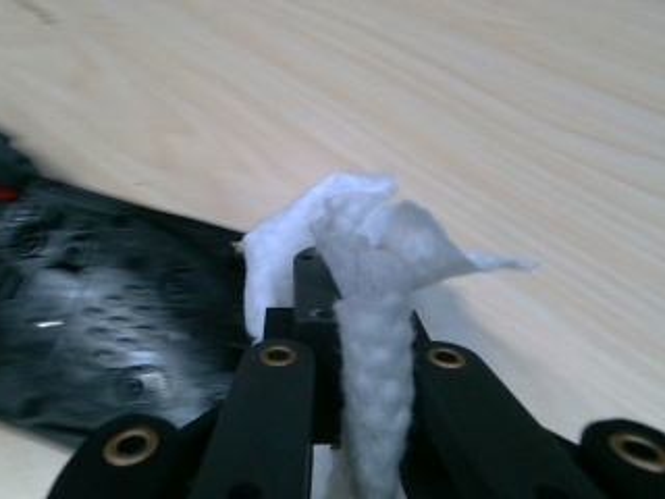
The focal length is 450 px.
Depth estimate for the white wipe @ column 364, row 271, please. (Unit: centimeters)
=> ~8.0 cm
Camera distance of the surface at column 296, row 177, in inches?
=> ~7.2 in
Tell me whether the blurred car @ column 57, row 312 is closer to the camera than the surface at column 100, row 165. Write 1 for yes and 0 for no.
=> 1
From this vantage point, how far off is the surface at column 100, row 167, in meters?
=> ~0.185 m
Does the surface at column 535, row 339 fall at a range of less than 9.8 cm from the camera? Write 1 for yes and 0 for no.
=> 0
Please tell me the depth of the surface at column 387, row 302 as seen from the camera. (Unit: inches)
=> ~3.0 in
